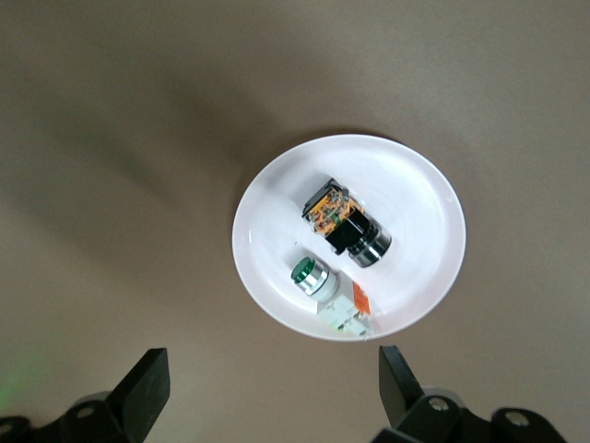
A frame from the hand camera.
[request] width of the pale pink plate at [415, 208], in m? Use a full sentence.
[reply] The pale pink plate at [415, 208] is roughly 0.185 m across.
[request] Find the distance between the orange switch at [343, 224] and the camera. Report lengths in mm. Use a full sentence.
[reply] The depth of the orange switch at [343, 224] is 258 mm.
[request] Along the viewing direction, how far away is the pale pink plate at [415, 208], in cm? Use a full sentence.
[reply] From the lens, the pale pink plate at [415, 208] is about 27.8 cm away.
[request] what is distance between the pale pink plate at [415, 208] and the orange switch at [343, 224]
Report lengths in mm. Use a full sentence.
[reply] The Euclidean distance from the pale pink plate at [415, 208] to the orange switch at [343, 224] measures 63 mm.
